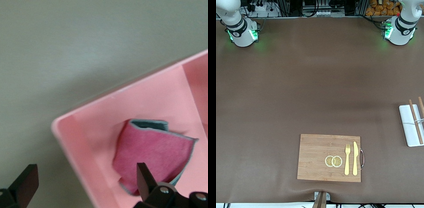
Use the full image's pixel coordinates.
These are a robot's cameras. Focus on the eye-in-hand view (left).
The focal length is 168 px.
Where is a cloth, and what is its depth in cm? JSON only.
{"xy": [156, 154], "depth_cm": 31.0}
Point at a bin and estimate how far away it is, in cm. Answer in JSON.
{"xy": [89, 173], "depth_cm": 27.0}
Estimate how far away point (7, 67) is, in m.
0.297
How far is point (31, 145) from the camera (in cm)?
32.5
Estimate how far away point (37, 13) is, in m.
0.283
